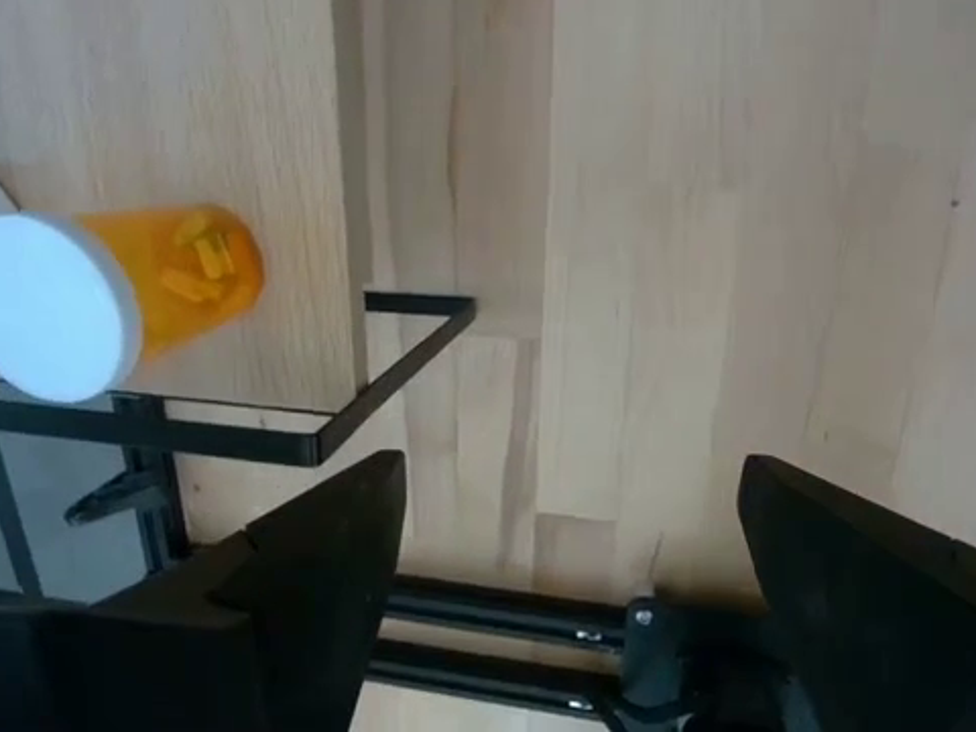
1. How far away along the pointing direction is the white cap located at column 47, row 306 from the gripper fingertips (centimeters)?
approx. 5 cm
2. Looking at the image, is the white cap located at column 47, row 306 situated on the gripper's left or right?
left
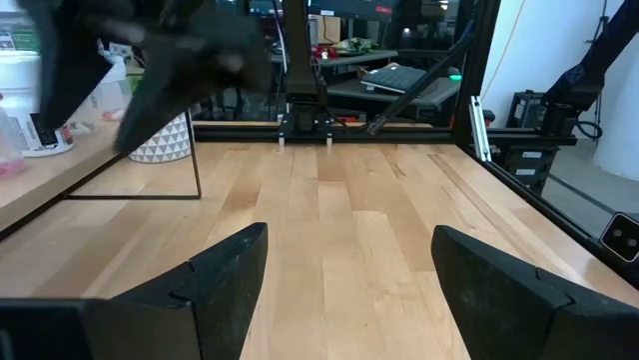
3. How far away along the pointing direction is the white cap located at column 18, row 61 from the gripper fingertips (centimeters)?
approx. 18 cm
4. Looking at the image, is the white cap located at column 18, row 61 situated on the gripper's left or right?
left
